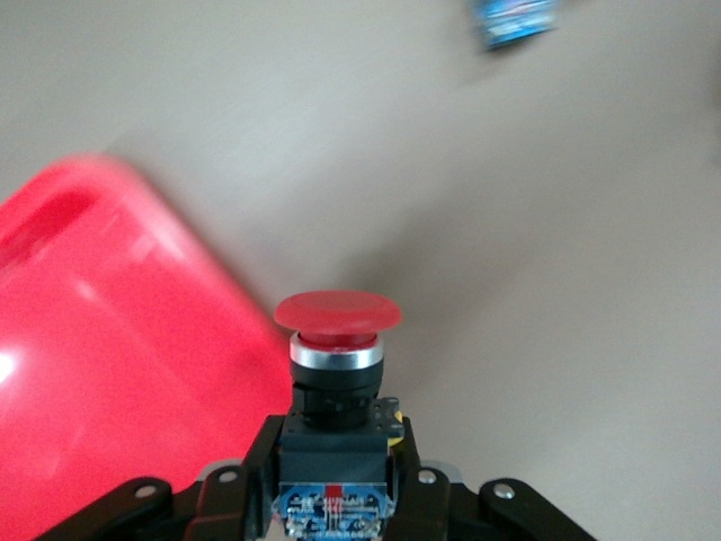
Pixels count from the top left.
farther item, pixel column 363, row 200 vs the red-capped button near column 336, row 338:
Pixel column 363, row 200
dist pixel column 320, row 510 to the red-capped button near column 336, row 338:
5.2 centimeters
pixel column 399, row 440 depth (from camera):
13.9 centimeters
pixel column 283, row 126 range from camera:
28.0 centimeters
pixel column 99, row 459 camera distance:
31.7 centimeters
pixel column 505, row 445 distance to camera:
35.0 centimeters
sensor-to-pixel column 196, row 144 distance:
27.6 centimeters
